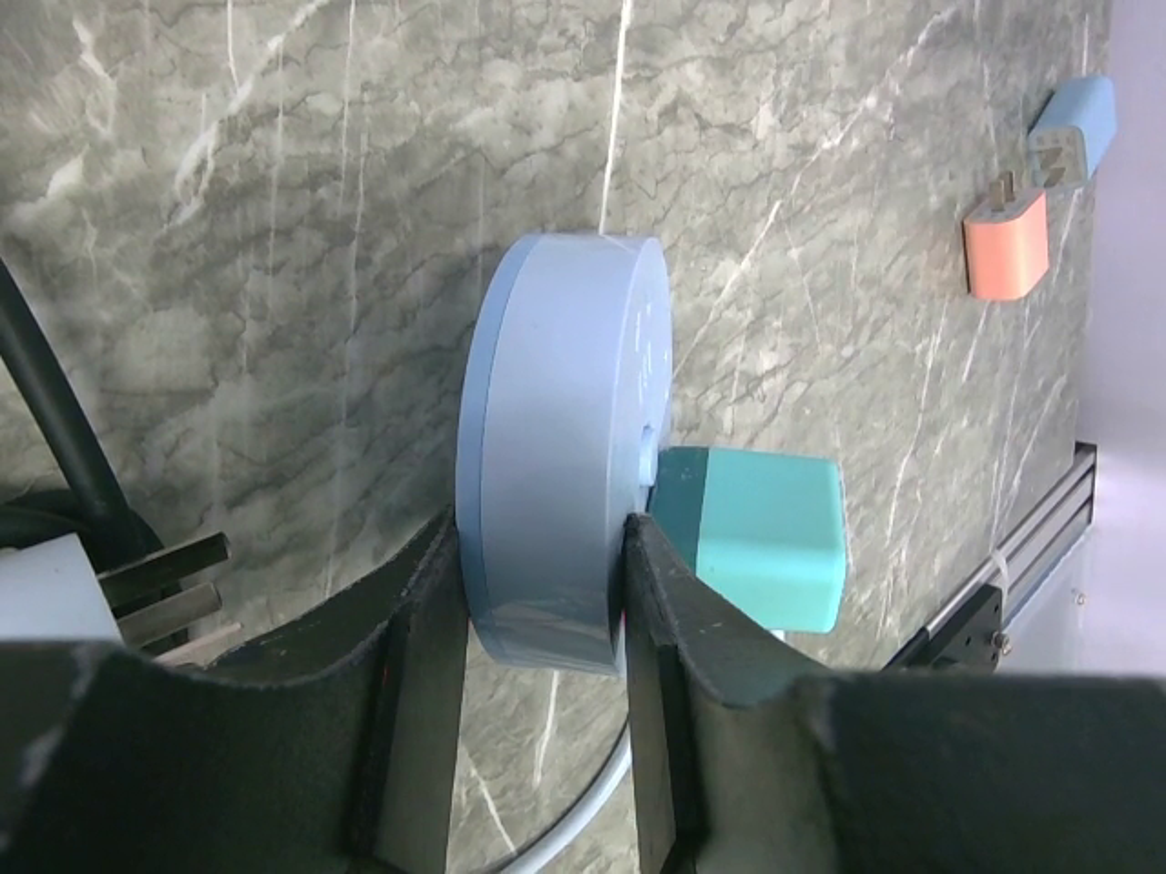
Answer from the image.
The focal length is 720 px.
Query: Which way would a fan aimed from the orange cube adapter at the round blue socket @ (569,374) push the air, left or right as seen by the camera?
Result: left
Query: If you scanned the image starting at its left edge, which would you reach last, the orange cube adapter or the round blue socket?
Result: the orange cube adapter
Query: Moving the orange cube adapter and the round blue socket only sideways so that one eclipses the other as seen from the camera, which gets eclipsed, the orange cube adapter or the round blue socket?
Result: the orange cube adapter
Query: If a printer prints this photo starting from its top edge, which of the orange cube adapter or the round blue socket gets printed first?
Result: the orange cube adapter
